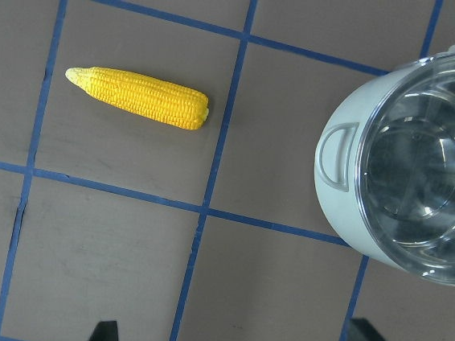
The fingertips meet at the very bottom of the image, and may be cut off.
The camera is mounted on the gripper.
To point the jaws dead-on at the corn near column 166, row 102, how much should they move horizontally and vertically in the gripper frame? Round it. It's 5 cm left and 14 cm up in the gripper's frame.
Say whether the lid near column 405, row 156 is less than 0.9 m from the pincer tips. yep
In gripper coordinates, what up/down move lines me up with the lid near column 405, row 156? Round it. The TCP, moving up or down in the gripper frame to center on the lid near column 405, row 156, needs to go 7 cm up.
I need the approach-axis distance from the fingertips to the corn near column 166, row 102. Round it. Around 31 cm to go.
